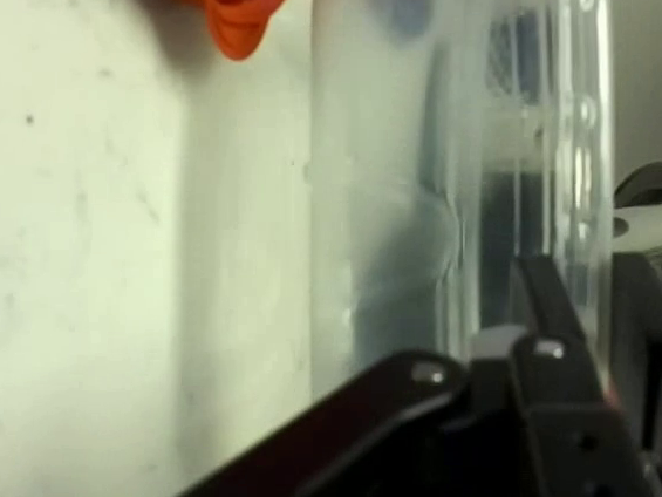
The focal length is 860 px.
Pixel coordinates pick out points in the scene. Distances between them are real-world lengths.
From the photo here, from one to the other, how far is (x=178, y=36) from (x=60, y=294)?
0.069 meters

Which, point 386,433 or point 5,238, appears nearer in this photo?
point 386,433

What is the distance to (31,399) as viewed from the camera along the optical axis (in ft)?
0.518

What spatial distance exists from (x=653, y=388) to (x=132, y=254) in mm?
110

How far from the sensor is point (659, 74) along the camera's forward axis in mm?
618

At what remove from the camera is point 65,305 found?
0.547 ft

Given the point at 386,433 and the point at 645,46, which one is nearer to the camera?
the point at 386,433

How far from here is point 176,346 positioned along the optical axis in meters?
0.211

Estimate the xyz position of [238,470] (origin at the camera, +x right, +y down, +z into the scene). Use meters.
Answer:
(-0.011, 0.026, 0.104)

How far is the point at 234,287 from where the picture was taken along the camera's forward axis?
0.243 metres

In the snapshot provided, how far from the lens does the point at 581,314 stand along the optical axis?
0.536 feet

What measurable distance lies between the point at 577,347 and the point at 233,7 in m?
0.112

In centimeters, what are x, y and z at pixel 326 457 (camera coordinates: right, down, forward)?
(0.0, 2.5, 10.4)

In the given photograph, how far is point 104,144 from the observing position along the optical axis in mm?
176

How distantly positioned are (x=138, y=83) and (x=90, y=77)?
18mm

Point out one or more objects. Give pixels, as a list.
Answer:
- lunchbox [401,102]

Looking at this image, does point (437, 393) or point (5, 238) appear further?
point (5, 238)

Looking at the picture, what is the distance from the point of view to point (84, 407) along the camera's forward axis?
0.571 ft
